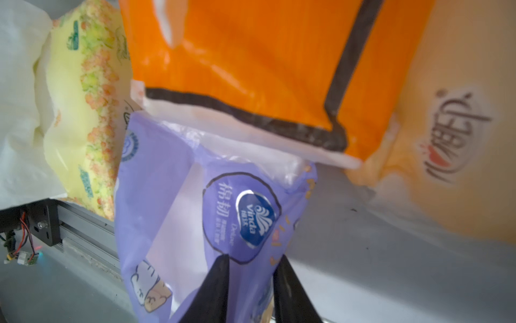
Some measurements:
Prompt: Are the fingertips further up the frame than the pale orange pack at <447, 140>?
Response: No.

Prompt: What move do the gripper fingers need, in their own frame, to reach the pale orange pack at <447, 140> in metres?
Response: The pale orange pack at <447, 140> is 0.057m right, 0.069m up and 0.012m back.

